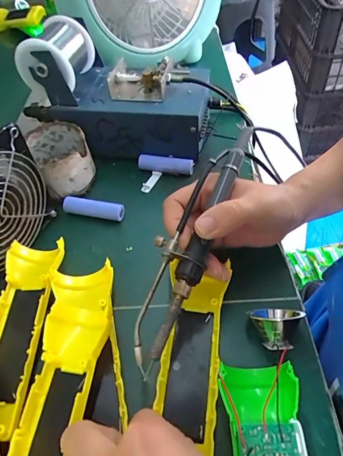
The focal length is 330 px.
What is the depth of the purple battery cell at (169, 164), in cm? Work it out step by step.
Opposite edges: (138, 160), (193, 168)
True size ~ 6.8 cm
Size in pixels = sqrt((193 - 138)**2 + (168 - 160)**2) = 56 px
Depth = focal length * true size / size in pixels = 330 * 6.8 / 56 = 40.1 cm
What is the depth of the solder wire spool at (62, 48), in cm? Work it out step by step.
Opposite edges: (26, 85), (87, 32)
True size ~ 9.2 cm
Size in pixels = sqrt((87 - 26)**2 + (85 - 32)**2) = 81 px
Depth = focal length * true size / size in pixels = 330 * 9.2 / 81 = 37.5 cm
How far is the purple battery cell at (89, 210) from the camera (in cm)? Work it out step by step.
Opposite edges: (62, 203), (124, 213)
True size ~ 6.8 cm
Size in pixels = sqrt((124 - 62)**2 + (213 - 203)**2) = 63 px
Depth = focal length * true size / size in pixels = 330 * 6.8 / 63 = 35.6 cm
